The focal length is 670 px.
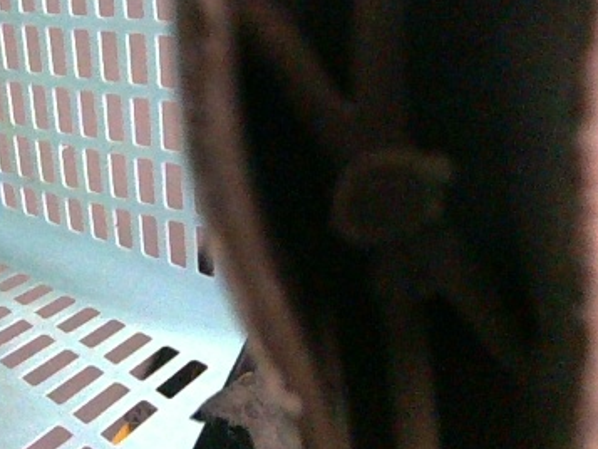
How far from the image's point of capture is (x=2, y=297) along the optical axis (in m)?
0.298

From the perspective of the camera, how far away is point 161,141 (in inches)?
10.82

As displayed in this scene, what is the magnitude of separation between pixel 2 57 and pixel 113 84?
0.206 ft

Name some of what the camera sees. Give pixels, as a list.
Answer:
- dark brown handle (416, 139)

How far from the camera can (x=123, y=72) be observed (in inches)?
10.62

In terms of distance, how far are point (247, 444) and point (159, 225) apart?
221 millimetres

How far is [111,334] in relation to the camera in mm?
281

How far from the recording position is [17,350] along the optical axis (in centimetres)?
27.1

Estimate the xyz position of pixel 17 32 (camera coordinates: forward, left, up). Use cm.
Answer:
(28.4, 12.5, 8.5)

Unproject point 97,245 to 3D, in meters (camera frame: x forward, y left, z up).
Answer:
(0.313, 0.096, -0.010)

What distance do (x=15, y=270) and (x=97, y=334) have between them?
65 millimetres

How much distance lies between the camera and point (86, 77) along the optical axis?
278mm

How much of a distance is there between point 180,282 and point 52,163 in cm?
8.3

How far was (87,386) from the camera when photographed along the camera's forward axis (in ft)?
0.843

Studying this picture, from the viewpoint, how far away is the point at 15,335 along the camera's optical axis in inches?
10.92
